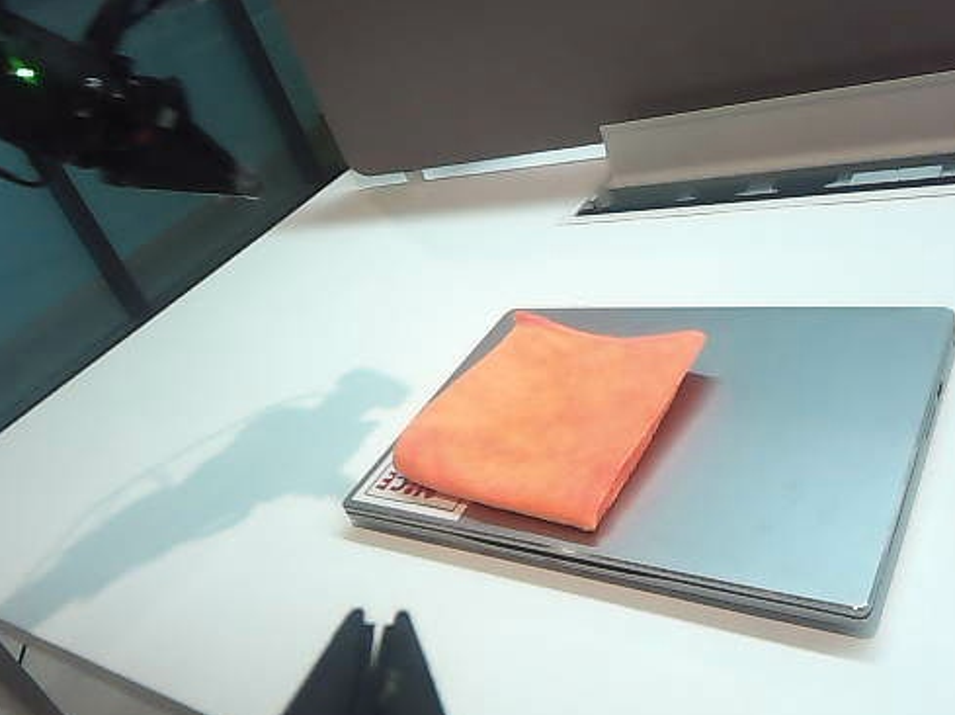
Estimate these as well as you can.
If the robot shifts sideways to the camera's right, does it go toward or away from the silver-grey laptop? toward
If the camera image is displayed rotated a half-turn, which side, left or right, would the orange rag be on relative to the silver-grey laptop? right
